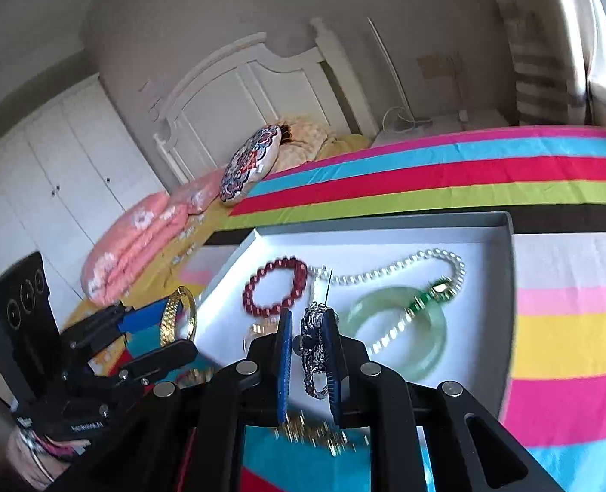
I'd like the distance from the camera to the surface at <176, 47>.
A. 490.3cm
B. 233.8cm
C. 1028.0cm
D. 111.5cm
D
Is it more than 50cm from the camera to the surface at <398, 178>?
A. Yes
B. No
B
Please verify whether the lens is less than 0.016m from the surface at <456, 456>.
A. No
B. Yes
A
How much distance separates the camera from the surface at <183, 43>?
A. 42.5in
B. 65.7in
A
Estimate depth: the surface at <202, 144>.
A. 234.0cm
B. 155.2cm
B
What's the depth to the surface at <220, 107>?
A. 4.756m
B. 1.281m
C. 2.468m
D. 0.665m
B
